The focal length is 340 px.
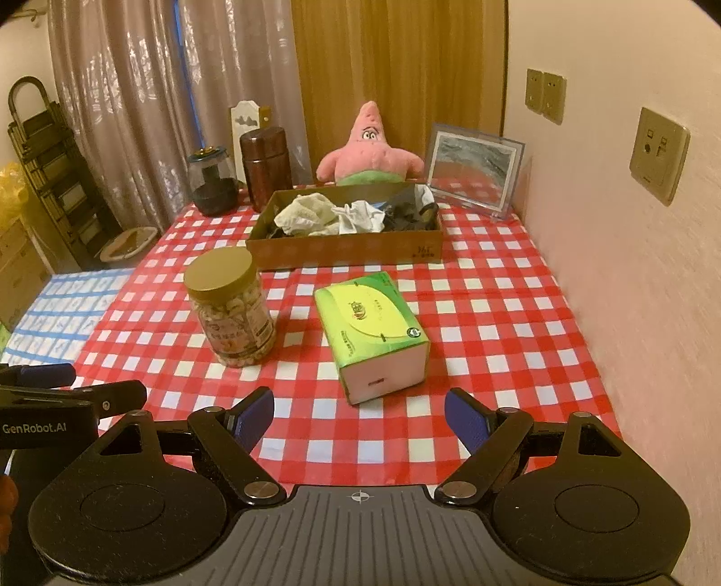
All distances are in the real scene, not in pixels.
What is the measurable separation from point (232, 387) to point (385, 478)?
9.02 inches

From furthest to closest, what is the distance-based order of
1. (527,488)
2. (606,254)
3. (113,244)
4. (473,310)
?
(113,244) > (473,310) > (606,254) > (527,488)

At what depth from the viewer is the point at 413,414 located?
0.368 metres

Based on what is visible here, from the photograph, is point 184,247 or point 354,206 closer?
point 354,206

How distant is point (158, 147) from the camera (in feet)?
5.032

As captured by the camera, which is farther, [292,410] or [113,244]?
[113,244]

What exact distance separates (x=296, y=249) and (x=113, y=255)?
1889mm

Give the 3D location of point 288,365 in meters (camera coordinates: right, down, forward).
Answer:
(-0.095, 0.071, 0.433)

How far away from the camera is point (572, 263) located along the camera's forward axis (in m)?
0.463

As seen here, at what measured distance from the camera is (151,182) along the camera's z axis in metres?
1.700

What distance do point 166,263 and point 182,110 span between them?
1311mm

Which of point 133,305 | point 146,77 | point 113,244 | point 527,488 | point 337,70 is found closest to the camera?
point 527,488

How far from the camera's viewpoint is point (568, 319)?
0.448m

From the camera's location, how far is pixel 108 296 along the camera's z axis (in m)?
1.025

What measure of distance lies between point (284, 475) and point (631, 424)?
1.339 feet

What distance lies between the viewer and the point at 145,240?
5.950 ft

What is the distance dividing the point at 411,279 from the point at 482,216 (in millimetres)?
275

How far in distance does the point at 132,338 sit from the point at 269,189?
451 millimetres

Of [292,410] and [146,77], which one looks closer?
[292,410]

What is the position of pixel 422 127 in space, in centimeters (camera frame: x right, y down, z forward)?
(15.3, -45.9, 74.2)

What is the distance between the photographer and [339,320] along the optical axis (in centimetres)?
37.0

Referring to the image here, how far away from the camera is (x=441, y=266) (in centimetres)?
56.3

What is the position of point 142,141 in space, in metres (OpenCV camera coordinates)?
(-1.299, -1.015, 1.508)
